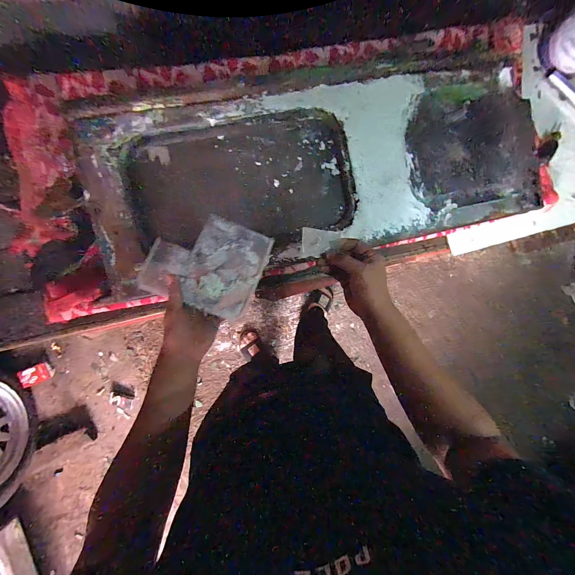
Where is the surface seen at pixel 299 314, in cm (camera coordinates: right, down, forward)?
(5.6, 12.7, 132.0)

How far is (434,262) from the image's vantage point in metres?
1.40

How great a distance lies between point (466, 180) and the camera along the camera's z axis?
646mm

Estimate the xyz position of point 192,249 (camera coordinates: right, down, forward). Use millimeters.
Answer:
(-152, -61, 439)

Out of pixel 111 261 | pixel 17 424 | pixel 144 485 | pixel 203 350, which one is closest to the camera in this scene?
pixel 144 485

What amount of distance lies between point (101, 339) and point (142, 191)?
1.02 m

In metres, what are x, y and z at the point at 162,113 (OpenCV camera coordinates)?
(-0.244, -0.339, 0.539)

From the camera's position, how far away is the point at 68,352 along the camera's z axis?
125.3cm

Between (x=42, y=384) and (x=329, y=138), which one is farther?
(x=42, y=384)

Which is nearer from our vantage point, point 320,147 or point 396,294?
point 320,147

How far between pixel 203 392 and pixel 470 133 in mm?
1292

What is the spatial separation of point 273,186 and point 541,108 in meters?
0.80

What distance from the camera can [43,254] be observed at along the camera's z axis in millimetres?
549

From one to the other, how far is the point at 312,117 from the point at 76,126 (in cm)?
45.3

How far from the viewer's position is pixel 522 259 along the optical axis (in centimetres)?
150.1

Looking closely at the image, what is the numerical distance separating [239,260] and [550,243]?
5.768 ft

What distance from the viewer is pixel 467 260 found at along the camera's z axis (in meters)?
1.41

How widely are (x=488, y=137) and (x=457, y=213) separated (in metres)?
0.20

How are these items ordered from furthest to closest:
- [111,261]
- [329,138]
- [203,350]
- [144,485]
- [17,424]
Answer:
[17,424], [329,138], [111,261], [203,350], [144,485]

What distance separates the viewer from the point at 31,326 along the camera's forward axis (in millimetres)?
631

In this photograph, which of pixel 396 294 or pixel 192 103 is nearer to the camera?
pixel 192 103

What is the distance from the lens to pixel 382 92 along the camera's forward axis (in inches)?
23.59

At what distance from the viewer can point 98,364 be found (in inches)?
50.70
